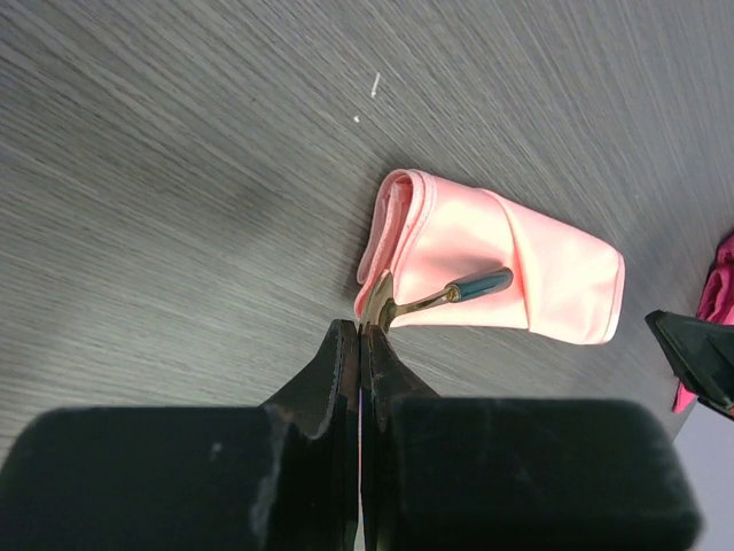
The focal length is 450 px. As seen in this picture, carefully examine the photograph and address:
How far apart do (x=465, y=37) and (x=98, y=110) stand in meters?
0.17

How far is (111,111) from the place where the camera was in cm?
15.2

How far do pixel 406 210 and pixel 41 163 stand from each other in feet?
0.47

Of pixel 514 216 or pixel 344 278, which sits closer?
pixel 344 278

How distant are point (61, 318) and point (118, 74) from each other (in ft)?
0.29

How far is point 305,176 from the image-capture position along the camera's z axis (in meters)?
0.20

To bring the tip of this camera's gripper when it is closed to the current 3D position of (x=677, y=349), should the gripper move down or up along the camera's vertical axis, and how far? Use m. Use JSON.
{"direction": "down", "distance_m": 0.040}

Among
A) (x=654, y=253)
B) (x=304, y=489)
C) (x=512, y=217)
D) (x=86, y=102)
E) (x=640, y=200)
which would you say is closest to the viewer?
(x=304, y=489)

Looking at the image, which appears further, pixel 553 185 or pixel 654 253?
pixel 654 253

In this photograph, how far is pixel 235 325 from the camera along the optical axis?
0.679ft

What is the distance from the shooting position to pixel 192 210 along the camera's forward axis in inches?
7.01

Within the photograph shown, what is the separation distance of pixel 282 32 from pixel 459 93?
10.1 centimetres

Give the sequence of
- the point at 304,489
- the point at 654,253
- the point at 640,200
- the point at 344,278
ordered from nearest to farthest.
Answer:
the point at 304,489 → the point at 344,278 → the point at 640,200 → the point at 654,253

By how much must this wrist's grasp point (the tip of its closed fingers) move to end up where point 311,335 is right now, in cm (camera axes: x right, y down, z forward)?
(-2.6, 1.2, 8.5)

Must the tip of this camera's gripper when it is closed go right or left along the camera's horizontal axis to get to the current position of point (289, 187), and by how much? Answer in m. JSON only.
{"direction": "left", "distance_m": 0.031}

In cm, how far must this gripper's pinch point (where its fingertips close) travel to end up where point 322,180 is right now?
8.7

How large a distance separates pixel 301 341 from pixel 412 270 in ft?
0.22

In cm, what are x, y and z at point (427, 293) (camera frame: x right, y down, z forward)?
(3.2, 0.8, 24.2)

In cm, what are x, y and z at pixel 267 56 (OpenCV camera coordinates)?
(-3.9, -8.6, 17.5)

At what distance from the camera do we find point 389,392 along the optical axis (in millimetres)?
87

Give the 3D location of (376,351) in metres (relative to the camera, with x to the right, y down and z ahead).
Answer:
(0.002, 0.018, 0.113)

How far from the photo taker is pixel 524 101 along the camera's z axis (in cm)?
26.6

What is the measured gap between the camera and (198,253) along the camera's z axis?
0.19 m

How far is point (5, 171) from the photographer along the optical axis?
0.462ft

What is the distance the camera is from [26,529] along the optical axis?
29mm

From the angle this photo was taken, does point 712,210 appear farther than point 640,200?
Yes

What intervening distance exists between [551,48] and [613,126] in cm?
10.1
